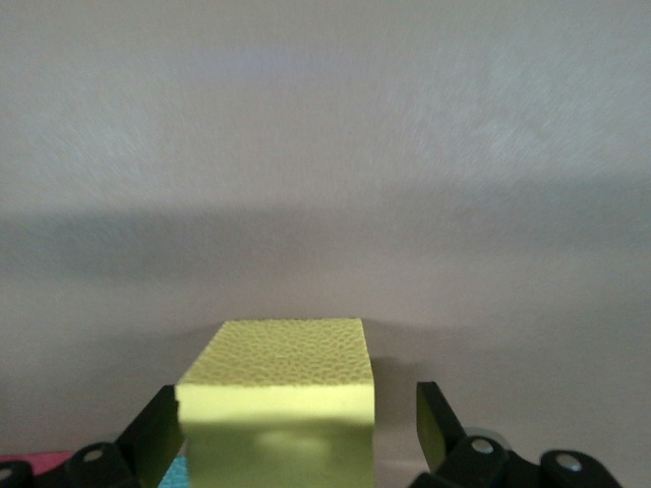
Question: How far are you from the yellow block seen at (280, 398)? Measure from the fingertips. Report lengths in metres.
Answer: 0.055 m

